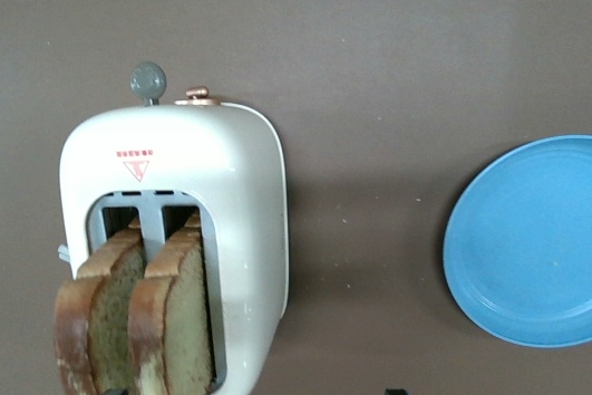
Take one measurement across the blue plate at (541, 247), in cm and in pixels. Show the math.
True span ~ 19.5 cm
Opposite edges: (541, 141), (541, 346)
Span in the image = 346 - 141 = 205 px
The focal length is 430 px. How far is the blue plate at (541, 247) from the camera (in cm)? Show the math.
Distance from the camera = focal length * true span / span in the image = 430 * 19.5 / 205 = 40.9 cm
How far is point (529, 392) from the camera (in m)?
0.45
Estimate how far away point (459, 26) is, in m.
0.37
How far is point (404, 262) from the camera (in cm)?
42.9
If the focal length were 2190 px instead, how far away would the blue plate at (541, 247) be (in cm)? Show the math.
Distance from the camera = focal length * true span / span in the image = 2190 * 19.5 / 205 = 208.3 cm
